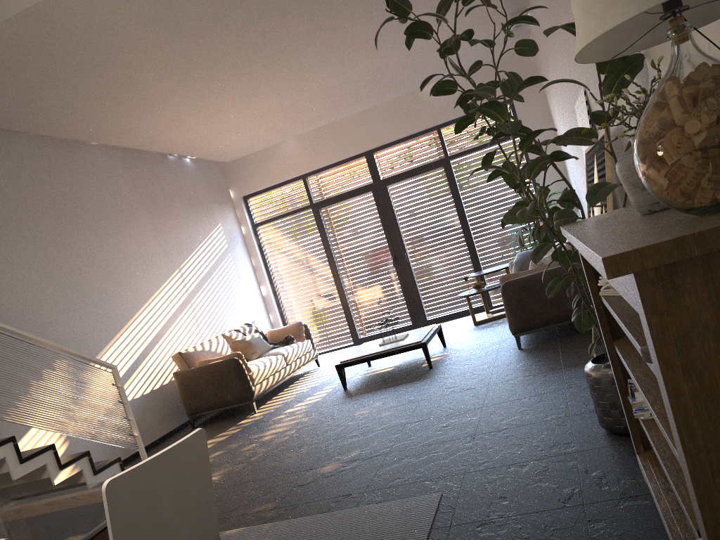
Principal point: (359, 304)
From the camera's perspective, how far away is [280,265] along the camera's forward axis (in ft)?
34.4

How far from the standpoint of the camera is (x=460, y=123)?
387 centimetres

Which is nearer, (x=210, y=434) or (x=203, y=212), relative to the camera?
(x=210, y=434)

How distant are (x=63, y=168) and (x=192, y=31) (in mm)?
2722

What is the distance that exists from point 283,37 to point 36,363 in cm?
346

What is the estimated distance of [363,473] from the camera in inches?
156

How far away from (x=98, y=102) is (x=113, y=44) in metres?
1.18

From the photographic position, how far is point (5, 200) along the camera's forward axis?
232 inches

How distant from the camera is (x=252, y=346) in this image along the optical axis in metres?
8.21

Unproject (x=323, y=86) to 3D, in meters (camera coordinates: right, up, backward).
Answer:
(-0.43, 2.61, -7.47)

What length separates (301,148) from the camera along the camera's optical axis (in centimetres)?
990

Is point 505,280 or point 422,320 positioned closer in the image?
point 505,280

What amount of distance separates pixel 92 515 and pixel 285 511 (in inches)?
66.2

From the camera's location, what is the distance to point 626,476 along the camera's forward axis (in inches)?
111

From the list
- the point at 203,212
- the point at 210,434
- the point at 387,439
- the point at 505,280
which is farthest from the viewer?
the point at 203,212

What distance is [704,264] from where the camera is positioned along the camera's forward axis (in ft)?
3.41

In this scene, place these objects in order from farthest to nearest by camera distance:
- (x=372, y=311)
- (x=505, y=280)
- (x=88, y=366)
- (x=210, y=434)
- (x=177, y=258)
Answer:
(x=372, y=311), (x=177, y=258), (x=210, y=434), (x=505, y=280), (x=88, y=366)

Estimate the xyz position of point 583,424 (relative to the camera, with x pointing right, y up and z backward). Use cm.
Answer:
(130, -70, -363)

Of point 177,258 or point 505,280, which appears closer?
point 505,280

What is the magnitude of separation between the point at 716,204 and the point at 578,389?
3.32 m

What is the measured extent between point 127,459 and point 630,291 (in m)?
6.26

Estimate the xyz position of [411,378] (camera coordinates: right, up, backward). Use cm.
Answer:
(53, -76, -634)

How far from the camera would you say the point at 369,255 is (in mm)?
10038
